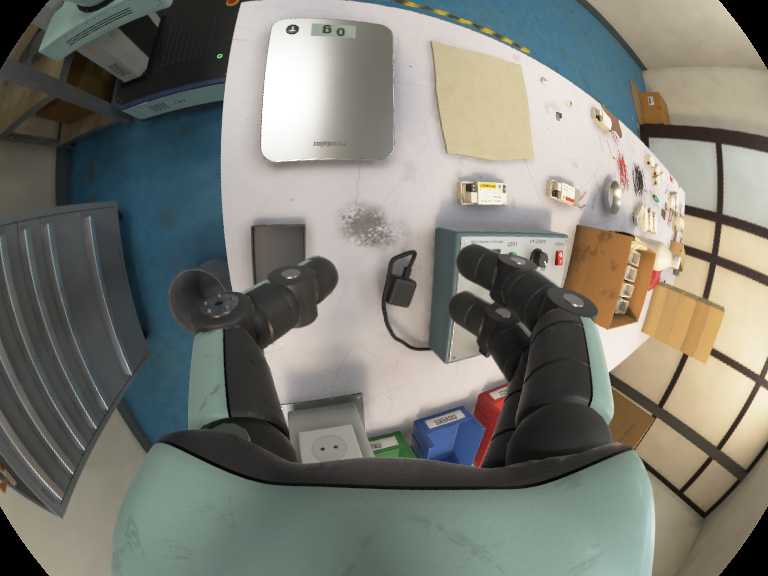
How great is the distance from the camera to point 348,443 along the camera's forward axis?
33.4 cm

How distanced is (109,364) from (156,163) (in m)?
0.806

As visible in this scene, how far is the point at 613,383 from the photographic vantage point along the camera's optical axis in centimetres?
236.1

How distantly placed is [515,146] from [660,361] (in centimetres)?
337.2

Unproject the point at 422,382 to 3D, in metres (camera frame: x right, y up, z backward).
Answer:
(0.072, -0.177, -0.474)

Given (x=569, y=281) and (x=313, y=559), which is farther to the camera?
(x=569, y=281)

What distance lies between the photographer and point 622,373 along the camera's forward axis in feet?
7.414

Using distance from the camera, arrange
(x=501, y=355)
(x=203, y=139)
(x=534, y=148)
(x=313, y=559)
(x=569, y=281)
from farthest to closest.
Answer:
(x=203, y=139) → (x=569, y=281) → (x=534, y=148) → (x=501, y=355) → (x=313, y=559)

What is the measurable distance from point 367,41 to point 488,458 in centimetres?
43.0

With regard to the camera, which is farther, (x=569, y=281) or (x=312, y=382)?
(x=569, y=281)

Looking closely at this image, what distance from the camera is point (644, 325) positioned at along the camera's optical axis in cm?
91.8

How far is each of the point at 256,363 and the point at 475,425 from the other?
1.806 feet

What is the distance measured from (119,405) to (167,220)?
111.9cm

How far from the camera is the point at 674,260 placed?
0.416 m

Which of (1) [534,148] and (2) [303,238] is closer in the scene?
(2) [303,238]

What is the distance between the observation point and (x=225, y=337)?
0.244 feet

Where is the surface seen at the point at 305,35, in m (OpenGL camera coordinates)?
(-0.102, 0.328, -0.224)

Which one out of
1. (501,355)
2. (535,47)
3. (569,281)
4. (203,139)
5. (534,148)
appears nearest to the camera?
(501,355)

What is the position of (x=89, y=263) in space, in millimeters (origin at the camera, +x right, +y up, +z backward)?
(-970, 81, -484)

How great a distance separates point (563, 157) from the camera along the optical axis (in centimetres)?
42.7

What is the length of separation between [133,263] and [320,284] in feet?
4.215

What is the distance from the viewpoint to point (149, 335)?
0.921 m

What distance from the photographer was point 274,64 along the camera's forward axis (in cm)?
22.9
